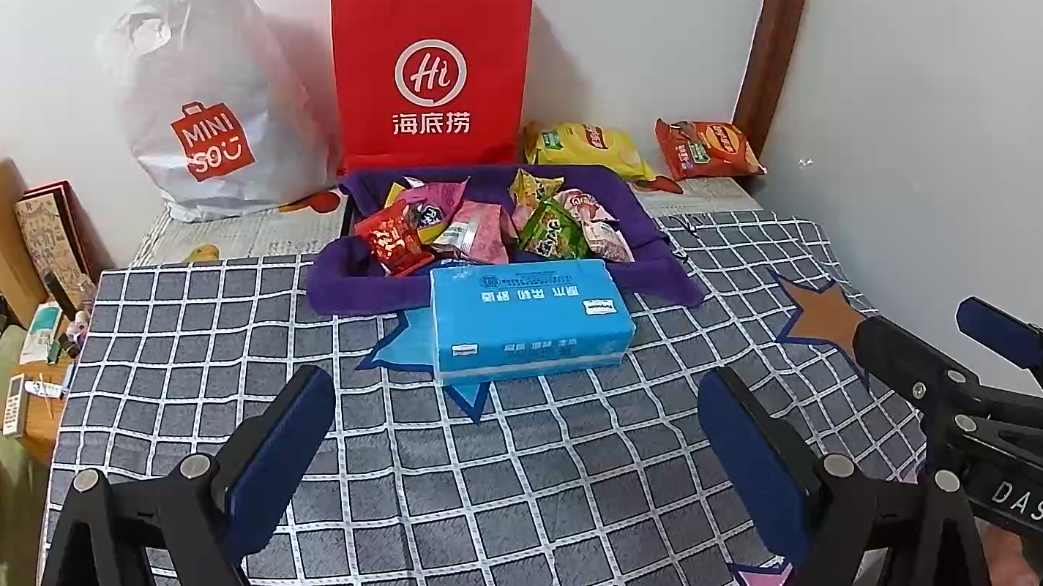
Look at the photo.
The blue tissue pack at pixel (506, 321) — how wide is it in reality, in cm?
A gripper closing on the blue tissue pack at pixel (506, 321) needs an opening of about 9.2 cm.
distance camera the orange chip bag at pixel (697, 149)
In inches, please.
The camera is separated from the orange chip bag at pixel (697, 149) by 26.6 in.
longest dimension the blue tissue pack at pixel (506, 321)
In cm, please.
Measured end to end, the blue tissue pack at pixel (506, 321) is approximately 15.2 cm.
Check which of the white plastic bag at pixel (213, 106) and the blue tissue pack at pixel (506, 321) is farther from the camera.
Comparing the white plastic bag at pixel (213, 106) with the blue tissue pack at pixel (506, 321), the object at greater depth is the white plastic bag.
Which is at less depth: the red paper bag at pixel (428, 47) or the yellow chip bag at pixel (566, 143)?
Between the red paper bag at pixel (428, 47) and the yellow chip bag at pixel (566, 143), the one more in the foreground is the red paper bag.
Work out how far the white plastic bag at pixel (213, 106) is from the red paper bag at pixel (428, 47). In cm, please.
The distance of the white plastic bag at pixel (213, 106) from the red paper bag at pixel (428, 47) is about 25.5 cm.
